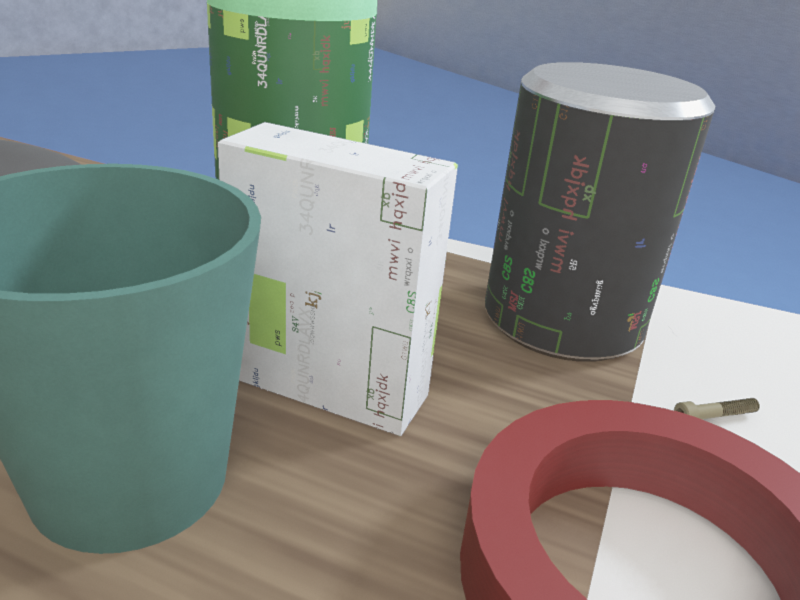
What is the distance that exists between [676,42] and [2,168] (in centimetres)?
292.6

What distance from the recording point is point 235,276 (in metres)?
0.17

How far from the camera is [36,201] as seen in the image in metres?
0.20

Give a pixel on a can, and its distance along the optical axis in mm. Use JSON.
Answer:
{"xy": [592, 205], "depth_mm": 259}

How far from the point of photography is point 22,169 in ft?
1.32

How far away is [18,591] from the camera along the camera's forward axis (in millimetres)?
180

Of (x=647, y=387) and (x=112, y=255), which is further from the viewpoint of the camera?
(x=647, y=387)

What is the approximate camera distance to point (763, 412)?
279 millimetres

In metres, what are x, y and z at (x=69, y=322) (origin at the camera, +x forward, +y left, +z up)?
(0.143, 0.068, -0.005)

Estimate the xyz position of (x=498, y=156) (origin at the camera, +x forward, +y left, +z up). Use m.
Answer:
(2.568, -0.363, 0.529)

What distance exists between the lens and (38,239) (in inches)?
7.96

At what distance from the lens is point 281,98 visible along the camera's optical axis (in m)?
0.26

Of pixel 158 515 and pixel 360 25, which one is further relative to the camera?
pixel 360 25

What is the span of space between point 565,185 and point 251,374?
0.449 ft

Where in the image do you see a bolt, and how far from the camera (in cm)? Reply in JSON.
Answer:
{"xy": [718, 408], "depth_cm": 26.7}

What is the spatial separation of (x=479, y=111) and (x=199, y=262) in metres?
3.06

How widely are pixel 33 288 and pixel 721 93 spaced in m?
2.98

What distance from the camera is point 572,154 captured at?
25.4 cm

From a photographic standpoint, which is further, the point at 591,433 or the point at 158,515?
the point at 591,433
